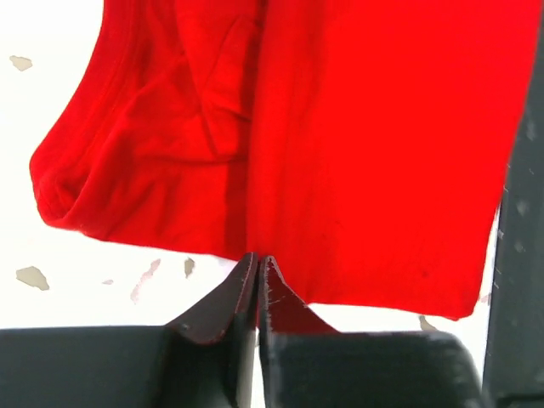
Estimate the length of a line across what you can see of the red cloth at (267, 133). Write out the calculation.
True size: about 26.2 cm
Edges: (64, 110), (506, 160)
Size in the image = sqrt((506 - 64)^2 + (160 - 110)^2) = 445 px
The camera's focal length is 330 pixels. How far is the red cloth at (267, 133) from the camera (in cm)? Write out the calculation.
Distance = focal length * true size / size in the image = 330 * 26.2 / 445 = 19.4 cm
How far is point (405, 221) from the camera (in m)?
0.199
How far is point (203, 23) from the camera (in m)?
0.178
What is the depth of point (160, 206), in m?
0.185
